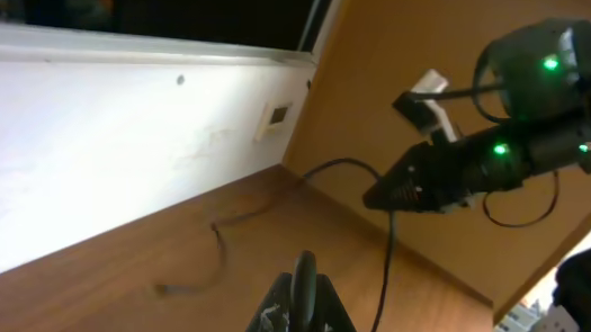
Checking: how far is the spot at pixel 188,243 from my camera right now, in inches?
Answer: about 32.1 inches
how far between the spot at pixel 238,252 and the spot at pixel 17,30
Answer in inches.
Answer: about 22.4 inches
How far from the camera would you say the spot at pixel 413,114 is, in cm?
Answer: about 36.6 centimeters
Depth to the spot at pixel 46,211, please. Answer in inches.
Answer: about 24.1 inches
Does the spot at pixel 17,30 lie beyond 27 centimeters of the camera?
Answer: yes
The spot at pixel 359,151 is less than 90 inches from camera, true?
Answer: yes
